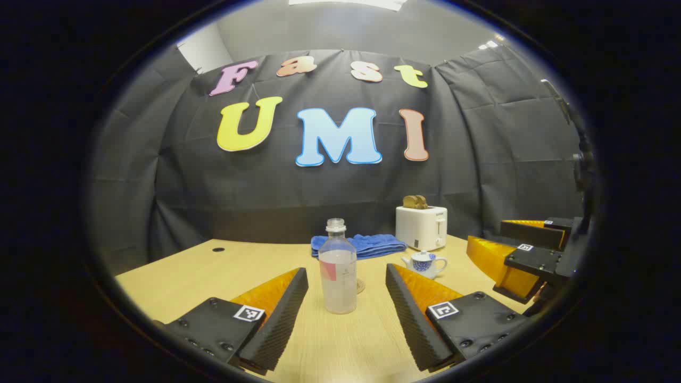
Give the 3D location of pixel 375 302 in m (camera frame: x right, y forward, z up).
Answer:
(0.054, 0.211, -0.189)

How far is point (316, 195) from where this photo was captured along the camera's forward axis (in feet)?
1.740

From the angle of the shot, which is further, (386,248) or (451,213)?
(451,213)

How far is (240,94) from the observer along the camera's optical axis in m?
0.496

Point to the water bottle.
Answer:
(338,271)

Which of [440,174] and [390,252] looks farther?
[440,174]

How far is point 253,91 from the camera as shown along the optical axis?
501 millimetres

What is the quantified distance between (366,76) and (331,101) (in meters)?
0.233

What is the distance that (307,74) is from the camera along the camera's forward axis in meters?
0.523

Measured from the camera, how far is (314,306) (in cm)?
20.6

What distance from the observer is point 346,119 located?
1.757ft

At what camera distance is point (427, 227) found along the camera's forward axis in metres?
0.407

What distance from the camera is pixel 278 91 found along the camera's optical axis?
51.2 centimetres

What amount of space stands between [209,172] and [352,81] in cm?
68.8

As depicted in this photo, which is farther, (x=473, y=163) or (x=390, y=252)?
(x=473, y=163)

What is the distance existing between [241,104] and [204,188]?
398mm

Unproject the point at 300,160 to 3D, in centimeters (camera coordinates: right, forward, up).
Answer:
(-13.1, 52.2, 12.8)

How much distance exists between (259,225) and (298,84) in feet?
2.033
